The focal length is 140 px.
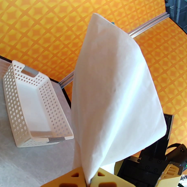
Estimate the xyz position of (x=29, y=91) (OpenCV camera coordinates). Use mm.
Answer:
(-263, -11, 524)

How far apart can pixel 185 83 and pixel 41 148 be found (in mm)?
776

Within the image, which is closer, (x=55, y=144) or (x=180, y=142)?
(x=55, y=144)

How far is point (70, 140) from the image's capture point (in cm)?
57.9

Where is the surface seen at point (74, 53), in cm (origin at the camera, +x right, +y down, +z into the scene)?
(-10.5, -22.6, 75.0)

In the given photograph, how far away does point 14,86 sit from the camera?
14.03 inches

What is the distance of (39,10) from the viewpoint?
0.425 meters

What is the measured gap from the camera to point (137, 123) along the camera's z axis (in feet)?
0.317

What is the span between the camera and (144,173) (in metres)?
0.178

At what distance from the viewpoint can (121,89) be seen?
0.280ft

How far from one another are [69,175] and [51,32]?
1.976 ft

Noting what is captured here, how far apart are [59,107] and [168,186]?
0.472m

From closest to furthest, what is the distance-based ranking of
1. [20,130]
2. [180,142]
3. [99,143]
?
1. [99,143]
2. [20,130]
3. [180,142]

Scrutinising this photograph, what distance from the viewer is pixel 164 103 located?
26.46 inches

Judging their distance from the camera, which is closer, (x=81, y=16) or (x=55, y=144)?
(x=55, y=144)

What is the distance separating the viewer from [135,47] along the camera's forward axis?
3.66 inches

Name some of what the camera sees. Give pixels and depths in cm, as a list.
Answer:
- white sheet (114, 95): 8.4 cm

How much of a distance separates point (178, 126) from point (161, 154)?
1.851 ft
